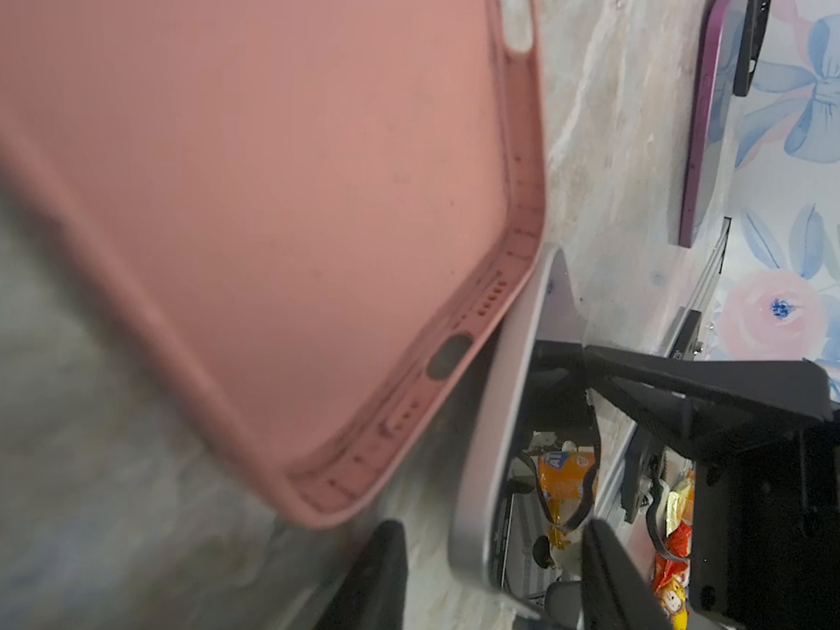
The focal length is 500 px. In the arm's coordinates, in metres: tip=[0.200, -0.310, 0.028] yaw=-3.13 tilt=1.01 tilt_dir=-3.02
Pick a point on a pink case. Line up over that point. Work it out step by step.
Pink case: pixel (193, 6)
Where the gripper would land: (408, 502)
Error right in the picture ≈ -0.028 m
Error up in the picture ≈ 0.085 m
Picture right, in the arm's axes = (cos(yaw), sin(yaw)) = (cos(-3.13), sin(-3.13)) = (-1.000, -0.012)
Picture up, in the arm's axes = (-sin(yaw), cos(yaw)) = (0.012, -1.000)
Move = error right × picture right + error up × picture up = -0.028 × (-1.000, -0.012) + 0.085 × (0.012, -1.000) = (0.029, -0.085) m
Target = tip + move = (0.200, -0.310) + (0.029, -0.085) = (0.229, -0.395) m
Distance to move = √(0.029² + (-0.085)²) = 0.090 m
Lined up before the move (within 0.02 m)? 0.090 ≥ 0.02, so no
